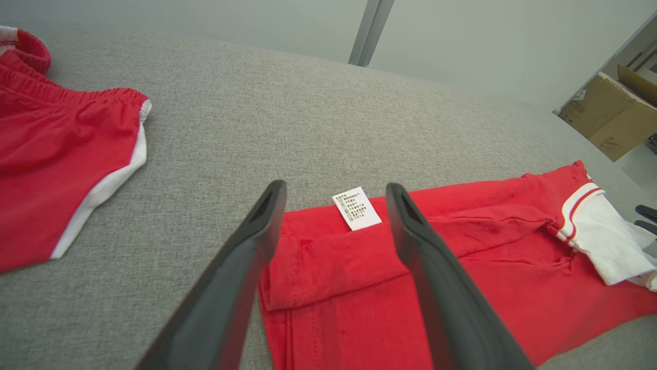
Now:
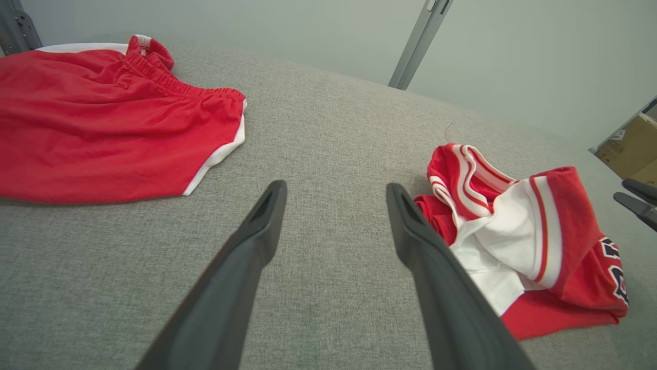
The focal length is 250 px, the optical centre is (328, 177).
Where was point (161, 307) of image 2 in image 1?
out of view
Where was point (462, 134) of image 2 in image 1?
[432, 114]
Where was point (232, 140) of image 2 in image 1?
[126, 162]
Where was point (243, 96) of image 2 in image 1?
[143, 97]
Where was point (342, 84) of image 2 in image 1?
[289, 65]
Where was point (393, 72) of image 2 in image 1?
[353, 45]
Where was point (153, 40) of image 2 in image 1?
[21, 31]
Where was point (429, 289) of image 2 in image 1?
on the gripper
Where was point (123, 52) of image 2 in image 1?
out of view
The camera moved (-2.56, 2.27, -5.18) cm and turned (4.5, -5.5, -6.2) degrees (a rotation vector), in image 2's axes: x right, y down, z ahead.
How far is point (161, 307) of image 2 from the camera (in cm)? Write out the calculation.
Same point in image 1: out of view, so can't triangulate
Depth by eye ≈ 13.6 cm
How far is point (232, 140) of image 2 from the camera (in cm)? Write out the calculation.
Same point in image 1: (126, 162)
Lens distortion: small
Corrected for the turn = (126, 162) rotated by (-4.5, 5.5, 6.2) degrees = (165, 163)
Shift in x = 165 − 232 = -67 px
Pixels from centre = 165 − 328 = -163 px
Depth = (focal length × move right − pixels from centre × move ahead) ÷ shift = (250 × (-2.56) − (-163) × (-5.18)) ÷ (-67) = (-640 − 844.34) ÷ (-67) = -1484.34 ÷ (-67) = 22.2 cm
